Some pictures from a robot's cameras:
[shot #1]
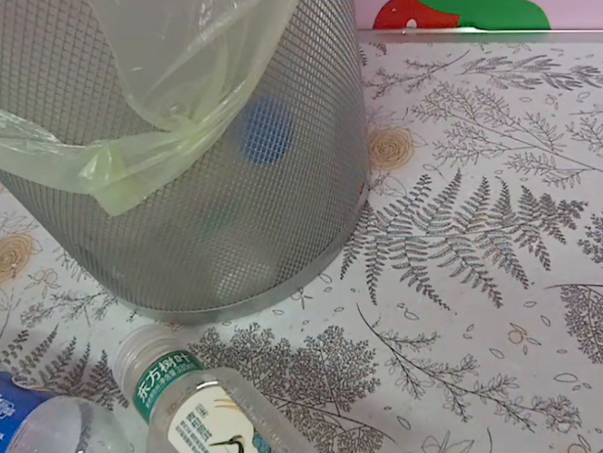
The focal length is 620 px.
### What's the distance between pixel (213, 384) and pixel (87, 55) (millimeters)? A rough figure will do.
Straight line: 162 millimeters.

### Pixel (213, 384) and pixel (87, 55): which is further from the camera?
I think pixel (213, 384).

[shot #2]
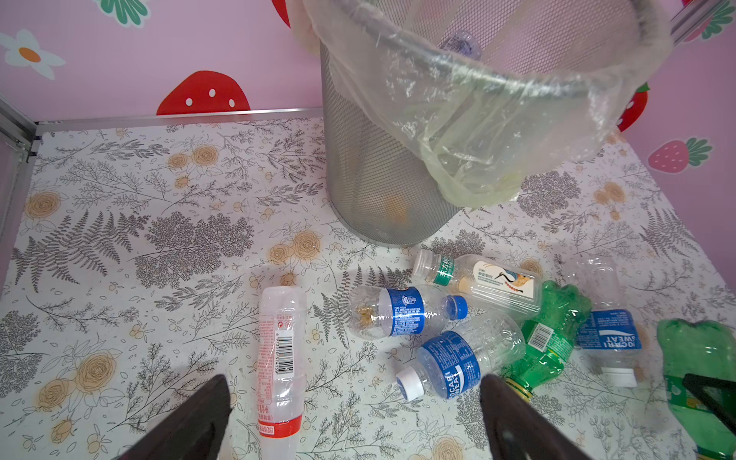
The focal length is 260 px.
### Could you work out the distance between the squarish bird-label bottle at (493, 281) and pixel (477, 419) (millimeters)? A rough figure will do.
About 168 millimeters apart.

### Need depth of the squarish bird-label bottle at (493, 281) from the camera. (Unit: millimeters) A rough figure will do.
The squarish bird-label bottle at (493, 281) sits about 339 millimeters away.

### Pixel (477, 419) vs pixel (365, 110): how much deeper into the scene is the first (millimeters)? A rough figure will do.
I'd say 155 millimeters.

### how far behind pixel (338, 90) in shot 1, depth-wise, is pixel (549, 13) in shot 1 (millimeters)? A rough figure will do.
165 millimeters farther.

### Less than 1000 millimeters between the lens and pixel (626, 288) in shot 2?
yes

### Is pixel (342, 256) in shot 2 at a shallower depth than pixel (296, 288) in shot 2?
no

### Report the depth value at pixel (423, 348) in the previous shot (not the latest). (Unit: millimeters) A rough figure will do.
About 354 millimeters from the camera.

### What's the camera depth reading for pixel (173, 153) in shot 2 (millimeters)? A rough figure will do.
Roughly 414 millimeters.

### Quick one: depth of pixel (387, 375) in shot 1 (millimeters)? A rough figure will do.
I'd estimate 350 millimeters.

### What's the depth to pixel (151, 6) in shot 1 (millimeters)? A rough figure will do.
201 millimeters or so.

